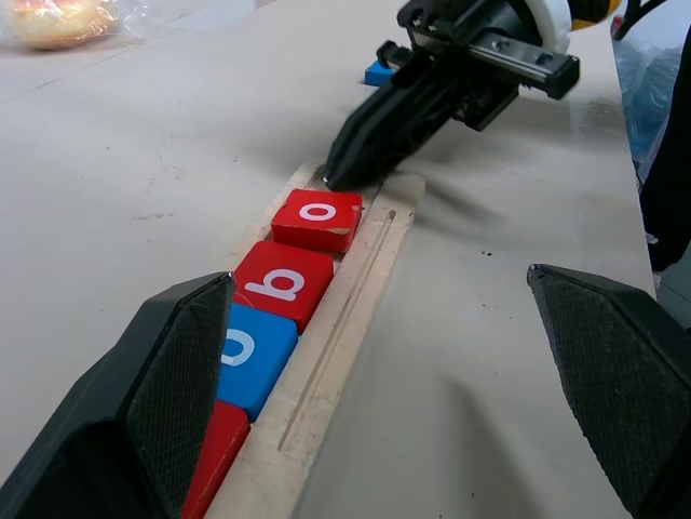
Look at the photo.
Between the spot at pixel <423, 402> and the spot at pixel <136, 200>, the one closer to the camera is the spot at pixel <423, 402>.
Between the spot at pixel <457, 331> and the spot at pixel <242, 233>, the one closer to the camera is the spot at pixel <457, 331>.
Between the spot at pixel <374, 96> and the spot at pixel <39, 57>, the one closer to the camera is the spot at pixel <374, 96>.
The camera depth at the spot at pixel <274, 195> is 8 inches.
The actual distance between the spot at pixel <457, 331> and the spot at pixel <374, 96> is close to 4 inches.
